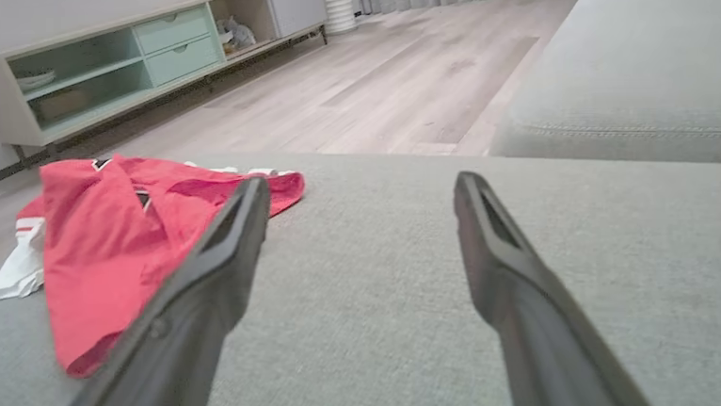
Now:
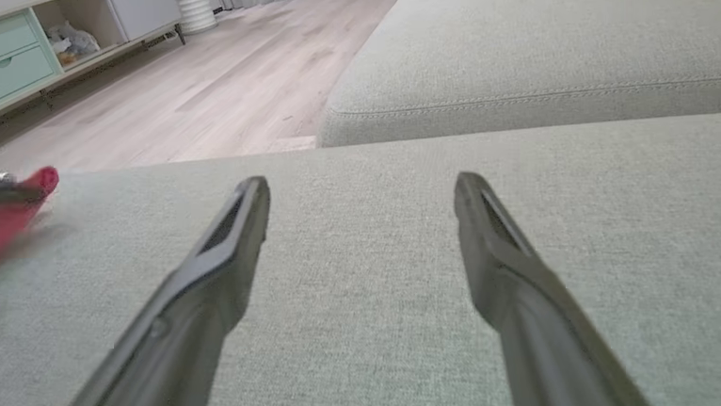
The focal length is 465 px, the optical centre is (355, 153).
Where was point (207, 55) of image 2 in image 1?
[348, 56]
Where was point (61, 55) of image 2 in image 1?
[225, 45]
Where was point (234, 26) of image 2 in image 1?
[373, 30]
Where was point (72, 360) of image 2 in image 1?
[374, 295]
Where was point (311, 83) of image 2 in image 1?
[451, 92]
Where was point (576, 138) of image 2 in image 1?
out of view
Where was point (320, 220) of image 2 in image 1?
[564, 219]
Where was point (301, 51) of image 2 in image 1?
[441, 59]
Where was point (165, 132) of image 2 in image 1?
[312, 124]
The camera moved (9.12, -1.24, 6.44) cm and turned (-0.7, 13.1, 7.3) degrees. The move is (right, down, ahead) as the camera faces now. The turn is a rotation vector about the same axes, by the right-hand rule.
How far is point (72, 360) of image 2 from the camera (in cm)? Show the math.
Match in image 1: (374, 295)
Lens distortion: small
Corrected for the turn = (374, 295) rotated by (0.7, -13.1, -7.3) degrees = (285, 294)
Parallax in x = 285 - 72 = 213 px
Pixels from centre = 285 - 355 = -70 px
Depth = (focal length × move right - pixels from centre × move ahead) / parallax = (465 × 9.12 - (-70) × 6.44) / 213 = (4240.8 - (-450.8)) / 213 = 4691.6 / 213 = 22.0 cm
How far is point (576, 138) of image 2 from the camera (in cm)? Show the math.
Match in image 1: out of view, so can't triangulate
Estimated depth ≈ 31.1 cm
